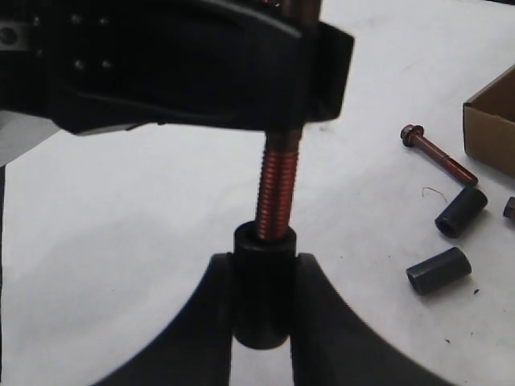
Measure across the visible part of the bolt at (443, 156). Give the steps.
Physical span ≈ 6.9 cm
Edge pixels: (403, 129), (476, 178)
Apparent span = √((476 − 403)² + (178 − 129)²) = 88 px
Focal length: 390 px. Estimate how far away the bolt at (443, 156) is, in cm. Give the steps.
Distance = focal length × physical span / apparent span = 390 × 6.9 / 88 = 30.6 cm
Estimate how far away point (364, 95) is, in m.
0.405
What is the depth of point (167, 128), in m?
0.491
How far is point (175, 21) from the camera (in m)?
0.094
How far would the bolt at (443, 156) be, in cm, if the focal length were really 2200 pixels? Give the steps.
Distance = focal length × physical span / apparent span = 2200 × 6.9 / 88 = 172.5 cm
